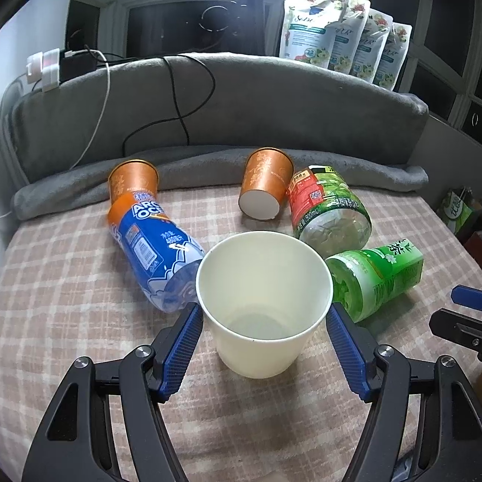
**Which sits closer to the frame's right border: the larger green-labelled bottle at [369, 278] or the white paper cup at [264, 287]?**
The larger green-labelled bottle.

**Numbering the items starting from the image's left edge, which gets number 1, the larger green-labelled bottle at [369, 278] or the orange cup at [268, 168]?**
The orange cup.

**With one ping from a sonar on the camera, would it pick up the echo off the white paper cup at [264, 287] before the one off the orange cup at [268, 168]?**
Yes.

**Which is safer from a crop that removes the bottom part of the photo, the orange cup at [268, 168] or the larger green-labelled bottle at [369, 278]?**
The orange cup.

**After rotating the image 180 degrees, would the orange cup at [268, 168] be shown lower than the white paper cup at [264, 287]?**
Yes.

